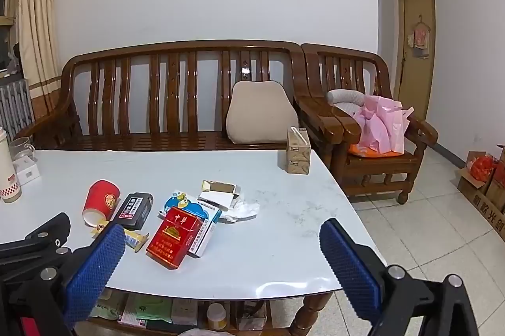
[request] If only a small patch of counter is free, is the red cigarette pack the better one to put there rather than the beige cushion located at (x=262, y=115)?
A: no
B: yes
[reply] B: yes
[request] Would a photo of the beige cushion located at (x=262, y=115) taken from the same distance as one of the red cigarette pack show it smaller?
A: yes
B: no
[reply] B: no
